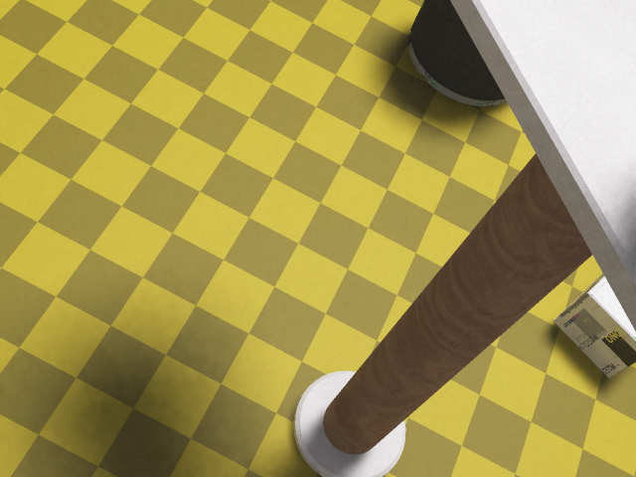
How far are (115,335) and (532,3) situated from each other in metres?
0.290

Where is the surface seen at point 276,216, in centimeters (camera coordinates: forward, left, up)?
(46.2, 2.3, 1.3)

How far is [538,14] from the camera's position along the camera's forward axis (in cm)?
17.6

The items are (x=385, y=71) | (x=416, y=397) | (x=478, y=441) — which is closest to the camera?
(x=416, y=397)

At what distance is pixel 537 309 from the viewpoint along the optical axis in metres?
0.474

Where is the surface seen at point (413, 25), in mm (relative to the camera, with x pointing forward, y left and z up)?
(537, -63, 140)

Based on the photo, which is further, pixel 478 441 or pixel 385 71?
pixel 385 71

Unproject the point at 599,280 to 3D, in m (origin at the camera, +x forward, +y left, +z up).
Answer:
(0.447, -0.154, -0.023)

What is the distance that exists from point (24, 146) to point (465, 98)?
270 millimetres

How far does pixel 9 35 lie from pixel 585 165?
1.339 feet

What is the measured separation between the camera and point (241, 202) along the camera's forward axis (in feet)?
1.512

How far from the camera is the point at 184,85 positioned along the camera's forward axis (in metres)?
0.490

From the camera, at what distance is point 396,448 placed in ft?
1.327

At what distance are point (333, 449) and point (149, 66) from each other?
251 mm

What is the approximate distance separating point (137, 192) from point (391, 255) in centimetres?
14.6

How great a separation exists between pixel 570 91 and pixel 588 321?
308mm

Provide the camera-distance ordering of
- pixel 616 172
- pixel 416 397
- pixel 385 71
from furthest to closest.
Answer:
pixel 385 71 > pixel 416 397 > pixel 616 172

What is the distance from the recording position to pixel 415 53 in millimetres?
530

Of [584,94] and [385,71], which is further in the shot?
[385,71]

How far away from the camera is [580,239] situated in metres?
0.211

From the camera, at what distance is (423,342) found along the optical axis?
286 mm

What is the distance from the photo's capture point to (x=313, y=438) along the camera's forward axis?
1.302ft
